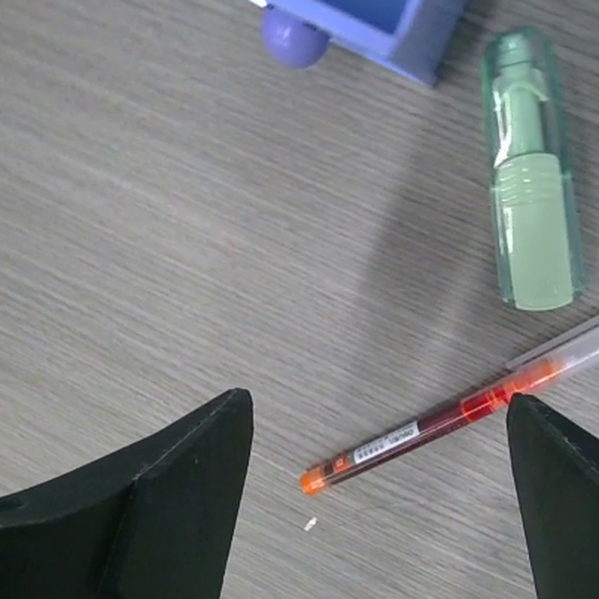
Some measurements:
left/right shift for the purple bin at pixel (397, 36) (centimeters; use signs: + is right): +0.4
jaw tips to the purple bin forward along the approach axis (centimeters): 4.1
